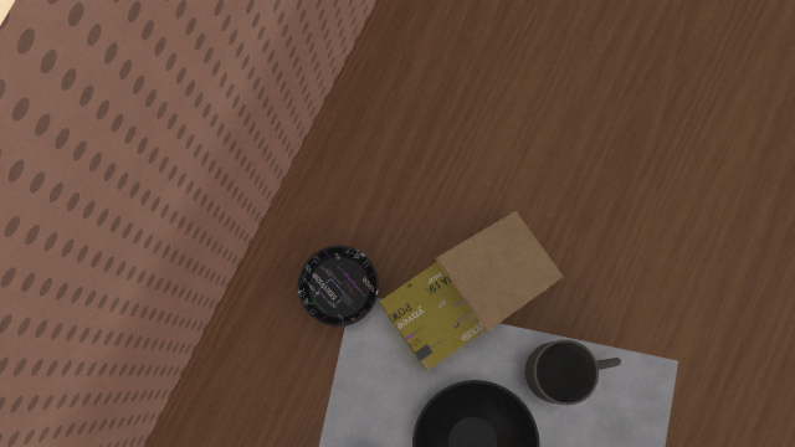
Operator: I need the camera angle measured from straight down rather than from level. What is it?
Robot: 10°
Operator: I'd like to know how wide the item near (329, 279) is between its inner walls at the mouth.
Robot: 3.9 in
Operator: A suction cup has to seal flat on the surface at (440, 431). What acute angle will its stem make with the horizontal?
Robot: 53°
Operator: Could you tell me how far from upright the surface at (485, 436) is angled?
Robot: 90°
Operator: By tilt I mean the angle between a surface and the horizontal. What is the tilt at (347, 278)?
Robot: 0°
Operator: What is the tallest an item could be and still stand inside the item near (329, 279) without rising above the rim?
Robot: 0.8 in
